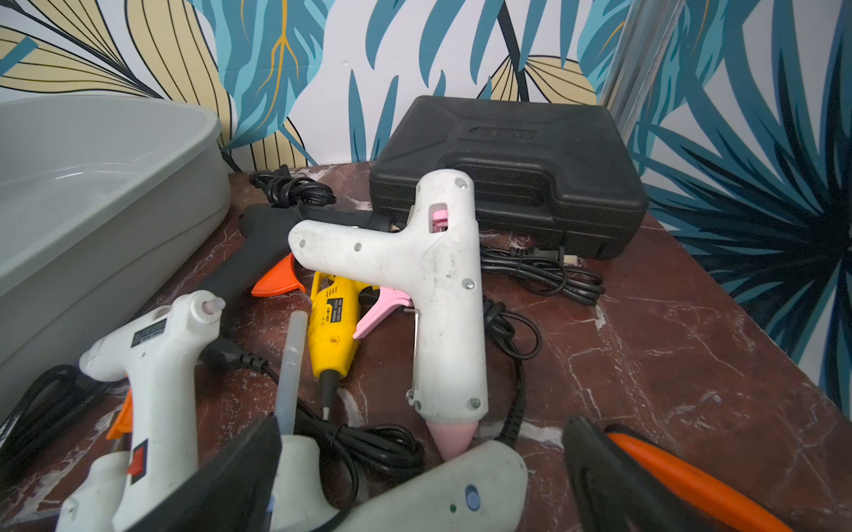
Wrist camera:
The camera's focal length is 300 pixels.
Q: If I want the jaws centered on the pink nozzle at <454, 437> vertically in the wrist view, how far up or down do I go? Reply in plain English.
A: It's 7.0 cm down.
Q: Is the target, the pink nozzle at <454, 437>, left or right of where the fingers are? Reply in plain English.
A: Right, as far as I can tell.
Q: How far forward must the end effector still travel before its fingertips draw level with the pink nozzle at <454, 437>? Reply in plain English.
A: Roughly 4.7 cm.
